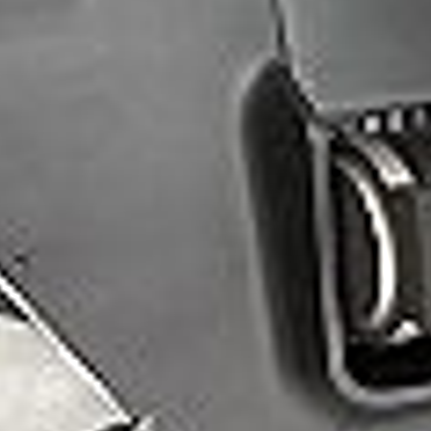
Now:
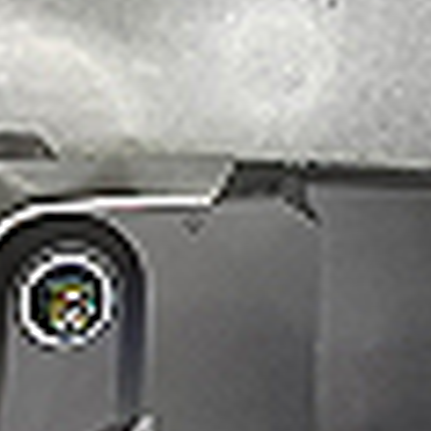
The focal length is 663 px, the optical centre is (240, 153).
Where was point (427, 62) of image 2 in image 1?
out of view
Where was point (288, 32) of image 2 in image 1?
out of view
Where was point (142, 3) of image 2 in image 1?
out of view
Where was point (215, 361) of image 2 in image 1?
out of view
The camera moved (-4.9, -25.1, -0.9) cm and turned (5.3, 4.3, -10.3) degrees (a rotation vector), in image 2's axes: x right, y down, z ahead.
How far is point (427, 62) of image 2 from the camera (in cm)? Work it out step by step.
In image 1: out of view, so can't triangulate
Depth ≈ 84.0 cm
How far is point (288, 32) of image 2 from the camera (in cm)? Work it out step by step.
In image 1: out of view, so can't triangulate
Depth ≈ 75.6 cm
